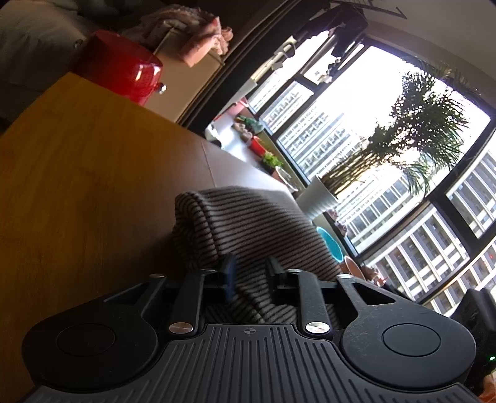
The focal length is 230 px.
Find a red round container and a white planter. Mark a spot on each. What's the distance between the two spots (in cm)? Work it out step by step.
Red round container: at (111, 60), depth ≈ 36.7 cm
White planter: at (316, 199), depth ≈ 195.4 cm
Offset in the image plane ≈ 91.8 cm
Depth offset = 195.4 - 36.7 = 158.7 cm
Total distance = √(offset in the image plane² + depth offset²) = √(91.8² + 158.7²) = 183.3 cm
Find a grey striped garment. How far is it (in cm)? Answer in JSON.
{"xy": [252, 224], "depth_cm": 16.1}
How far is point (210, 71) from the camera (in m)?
0.725
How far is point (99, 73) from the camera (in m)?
0.370
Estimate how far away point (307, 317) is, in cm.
6.7
